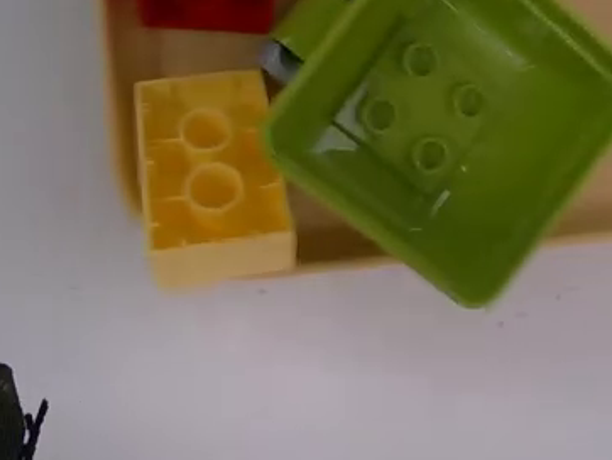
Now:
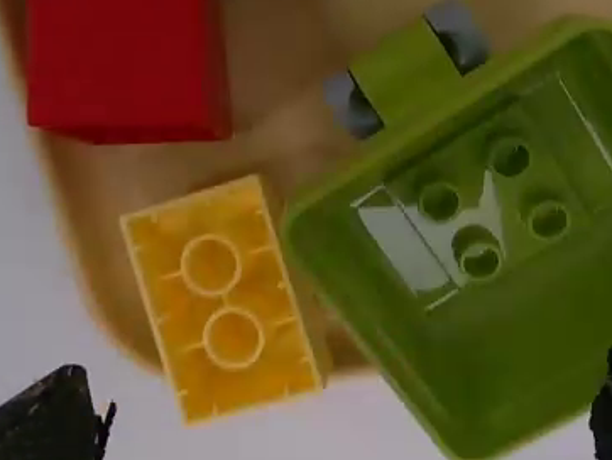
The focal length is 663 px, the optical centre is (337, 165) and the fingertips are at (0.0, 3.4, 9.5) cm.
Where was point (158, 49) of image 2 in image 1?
out of view
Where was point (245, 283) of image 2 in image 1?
[235, 150]
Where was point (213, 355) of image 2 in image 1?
[192, 201]
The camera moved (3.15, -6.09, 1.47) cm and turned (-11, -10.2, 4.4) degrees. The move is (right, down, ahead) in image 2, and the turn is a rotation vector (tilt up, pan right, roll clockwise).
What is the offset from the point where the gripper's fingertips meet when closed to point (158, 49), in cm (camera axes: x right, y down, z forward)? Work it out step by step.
In image 1: out of view, so can't triangulate
Estimated depth ≈ 12.0 cm
Right of the camera = (x - centre x) × depth / focal length = (158 - 337) × 12.0 / 663 = -3.2 cm
Down from the camera = (y - centre y) × depth / focal length = (49 - 165) × 12.0 / 663 = -2.1 cm
Offset = (right, down, depth) - fingertips = (-3.2, -2.1, 12.0) - (0.0, 3.4, 9.5) = (-3.2, -5.5, 2.5) cm
If I closed now, would that point be between the fingertips? no
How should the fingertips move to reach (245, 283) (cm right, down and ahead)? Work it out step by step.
In image 1: (235, 150)
Lens distortion: small
With the camera's turn undone = (235, 150) rotated by (11, 10.2, -4.4) degrees = (347, 25)
Disparity in y = 25 - 283 = -258 px
Pixels from centre = 25 - 165 = -140 px
Depth = (focal length × move down - pixels from centre × move ahead) / disparity = (663 × (-6.09) - (-140) × 1.47) / (-258) = (-4037.67 - (-205.8)) / (-258) = -3831.87 / (-258) = 14.9 cm
Right of the camera = (x - centre x) × depth / focal length = (245 - 337) × 14.9 / 663 = -2.1 cm
Down from the camera = (y - centre y) × depth / focal length = (283 - 165) × 14.9 / 663 = 2.7 cm
Offset = (right, down, depth) - fingertips = (-2.1, 2.7, 14.9) - (0.0, 3.4, 9.5) = (-2.1, -0.7, 5.4) cm
If I closed now, would that point be between the fingertips? no
